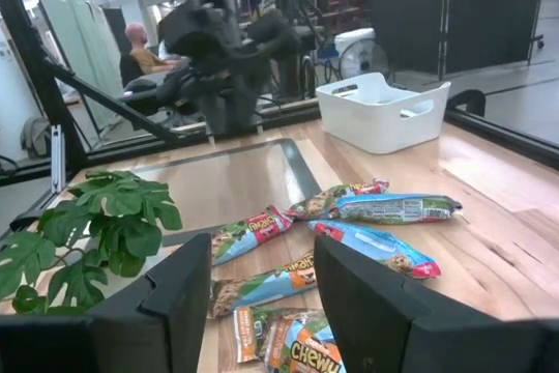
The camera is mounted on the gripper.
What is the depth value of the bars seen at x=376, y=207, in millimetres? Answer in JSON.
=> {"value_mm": 354}
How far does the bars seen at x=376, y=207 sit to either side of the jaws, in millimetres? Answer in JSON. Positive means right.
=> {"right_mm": 141}
